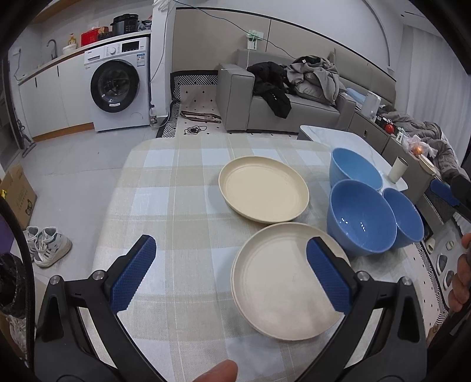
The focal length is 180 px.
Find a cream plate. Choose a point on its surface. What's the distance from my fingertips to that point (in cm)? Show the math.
Where the fingertips would meet: at (229, 232), depth: about 13.1 cm
Cream plate: at (260, 187), depth: about 47.6 cm
Ahead = object depth - fingertip depth = 47.6 - 13.1 = 34.5 cm
Right of the fingertips: about 8.2 cm
Down from the fingertips: about -3.0 cm
Straight-line distance = sqrt(ahead^2 + right^2 + down^2) = sqrt(34.5^2 + 8.2^2 + (-3.0)^2) = 35.6 cm
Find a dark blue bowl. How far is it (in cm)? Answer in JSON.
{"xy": [360, 217], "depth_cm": 36.2}
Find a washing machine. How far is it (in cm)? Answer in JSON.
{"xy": [117, 68], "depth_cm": 128.4}
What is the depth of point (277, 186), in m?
0.489
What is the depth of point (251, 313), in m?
0.240
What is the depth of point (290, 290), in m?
0.273
